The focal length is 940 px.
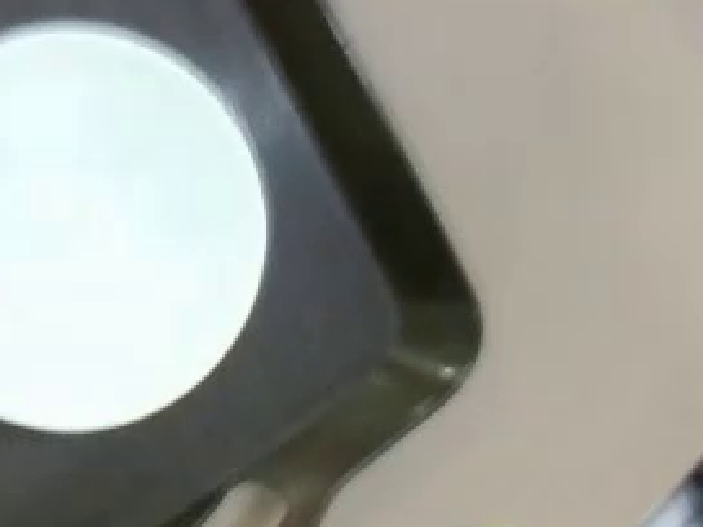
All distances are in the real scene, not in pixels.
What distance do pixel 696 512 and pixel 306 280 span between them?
50.3 cm

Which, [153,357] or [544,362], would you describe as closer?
[153,357]

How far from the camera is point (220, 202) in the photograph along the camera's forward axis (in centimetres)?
26.4

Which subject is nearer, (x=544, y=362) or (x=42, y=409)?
(x=42, y=409)

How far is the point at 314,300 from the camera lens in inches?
13.86

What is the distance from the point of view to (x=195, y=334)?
0.261 metres

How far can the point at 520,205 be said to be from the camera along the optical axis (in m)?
0.410

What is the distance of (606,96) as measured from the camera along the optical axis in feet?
1.425

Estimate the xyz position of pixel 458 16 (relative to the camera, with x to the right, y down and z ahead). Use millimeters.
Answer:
(48, -105, 392)

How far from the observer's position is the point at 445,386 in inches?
13.60

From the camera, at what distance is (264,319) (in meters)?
0.341

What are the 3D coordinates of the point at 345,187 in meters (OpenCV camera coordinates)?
(-0.002, -0.029, 0.353)

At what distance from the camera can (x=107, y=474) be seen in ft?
1.024

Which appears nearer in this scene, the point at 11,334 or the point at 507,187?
the point at 11,334

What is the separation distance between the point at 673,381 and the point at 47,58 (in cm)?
35.1

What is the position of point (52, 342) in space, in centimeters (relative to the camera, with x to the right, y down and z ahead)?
(-8.0, 2.2, 24.2)

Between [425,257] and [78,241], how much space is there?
14.5cm

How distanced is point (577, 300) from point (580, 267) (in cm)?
1.5

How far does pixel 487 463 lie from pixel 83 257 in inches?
8.94

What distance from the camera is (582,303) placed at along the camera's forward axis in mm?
429

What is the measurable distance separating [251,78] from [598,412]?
23.0 cm
